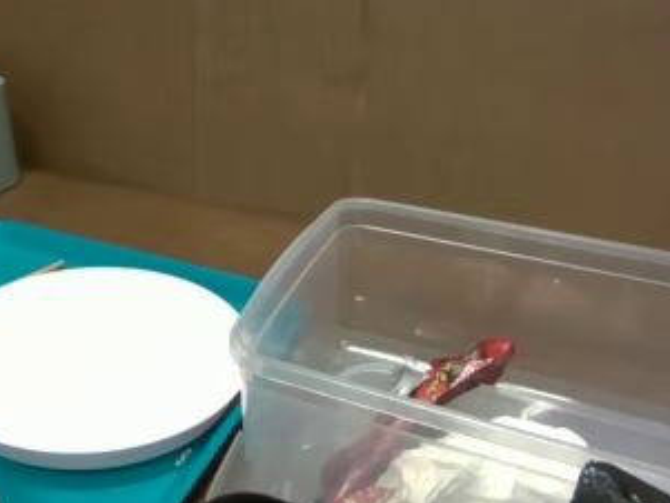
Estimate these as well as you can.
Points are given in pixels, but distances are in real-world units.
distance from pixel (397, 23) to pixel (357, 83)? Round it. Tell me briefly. About 2 inches.
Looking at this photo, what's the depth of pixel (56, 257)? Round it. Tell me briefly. Roughly 21 inches from the viewpoint.
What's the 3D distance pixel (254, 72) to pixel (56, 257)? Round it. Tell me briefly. About 9 inches.
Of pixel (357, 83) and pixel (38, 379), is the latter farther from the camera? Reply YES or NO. NO
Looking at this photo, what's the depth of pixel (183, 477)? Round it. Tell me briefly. Around 14 inches.
